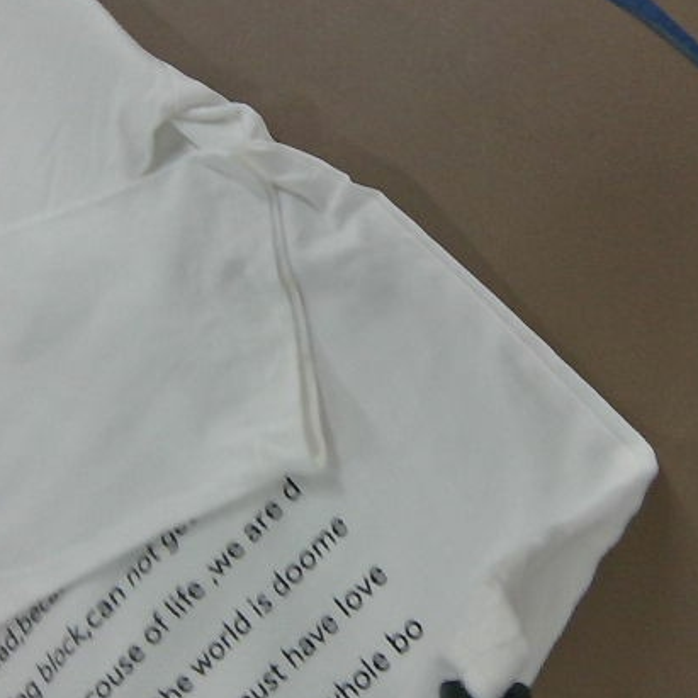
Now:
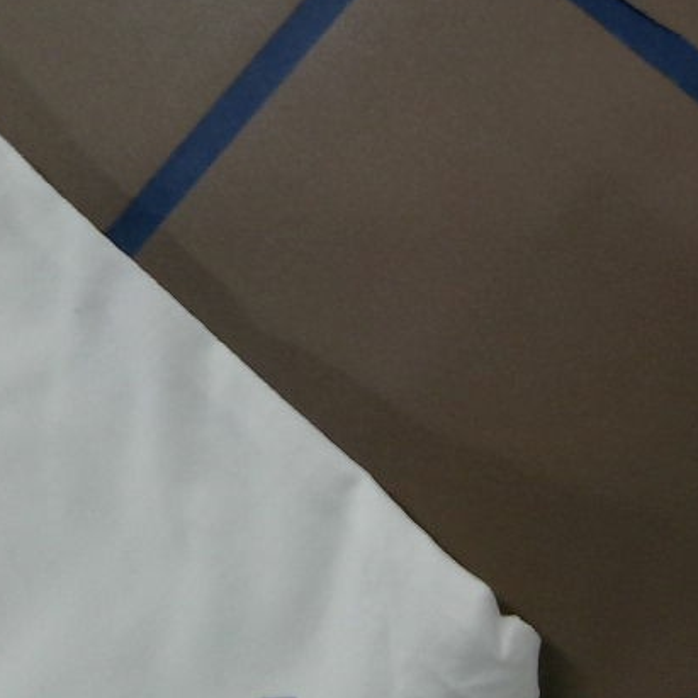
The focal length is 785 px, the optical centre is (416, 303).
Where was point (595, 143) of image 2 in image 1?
out of view
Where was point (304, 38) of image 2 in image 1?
out of view
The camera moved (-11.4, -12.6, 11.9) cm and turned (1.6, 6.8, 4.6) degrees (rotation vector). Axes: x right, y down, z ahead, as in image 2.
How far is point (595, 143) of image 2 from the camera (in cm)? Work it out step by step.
Match in image 1: out of view, so can't triangulate
Estimated depth ≈ 18.8 cm
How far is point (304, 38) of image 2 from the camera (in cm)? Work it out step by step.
Match in image 1: out of view, so can't triangulate
Estimated depth ≈ 19.9 cm
